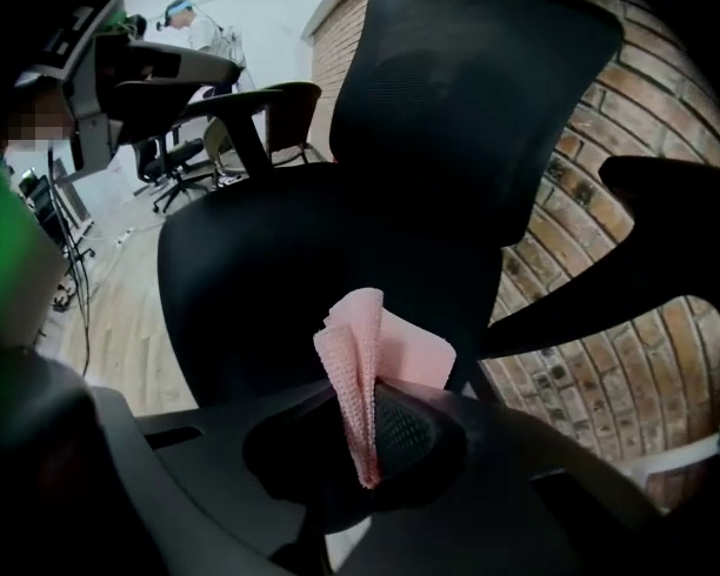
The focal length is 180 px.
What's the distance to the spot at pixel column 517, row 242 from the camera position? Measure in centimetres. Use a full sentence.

The estimated depth of the spot at pixel column 517, row 242 from the camera is 25.2 cm.

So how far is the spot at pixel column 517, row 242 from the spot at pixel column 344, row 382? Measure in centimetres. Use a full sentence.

As the crow flies, the spot at pixel column 517, row 242 to the spot at pixel column 344, row 382 is 36.1 cm.

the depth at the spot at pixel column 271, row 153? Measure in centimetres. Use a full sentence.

The spot at pixel column 271, row 153 sits 56.2 cm from the camera.

